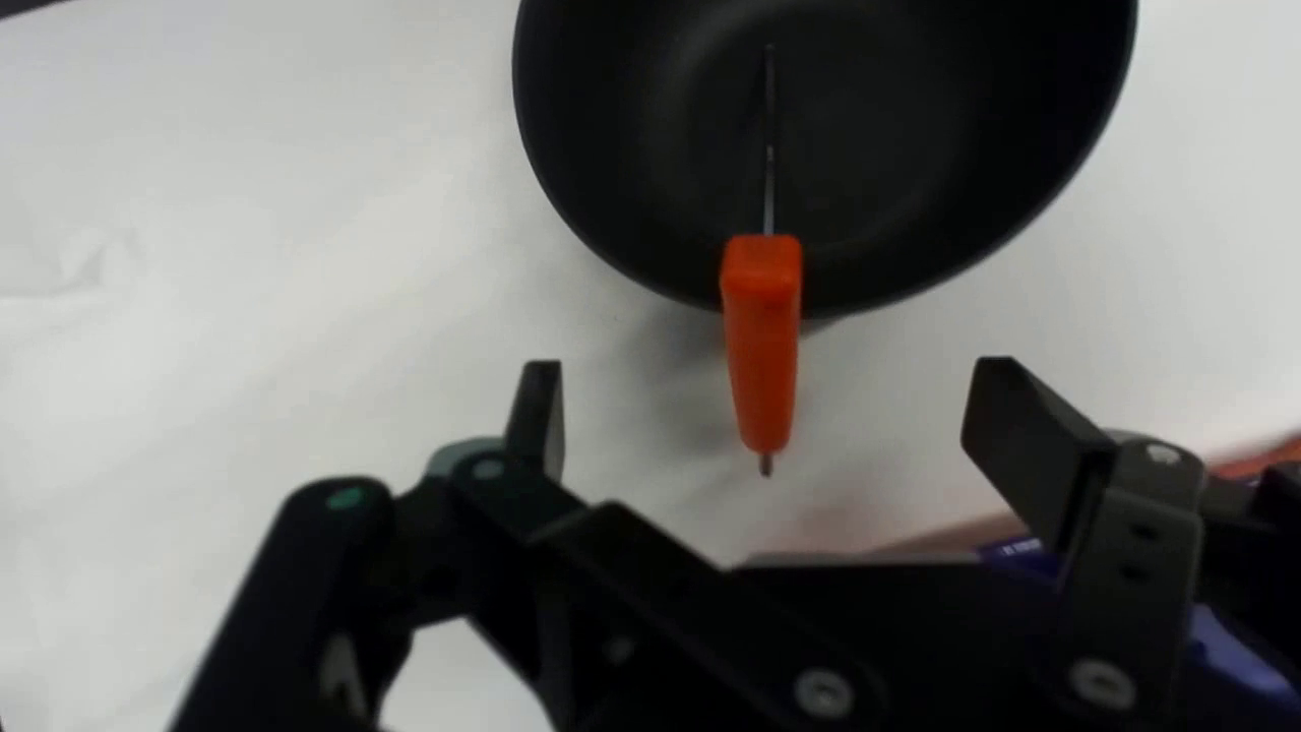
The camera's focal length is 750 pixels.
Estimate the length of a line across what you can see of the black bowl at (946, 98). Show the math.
True size ~ 17.8 cm
Edge pixels: (530, 158), (1082, 158)
Size in pixels = 1082 - 530 = 552 px
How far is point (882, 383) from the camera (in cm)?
27.1
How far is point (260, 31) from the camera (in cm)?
37.0
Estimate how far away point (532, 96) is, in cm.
26.6
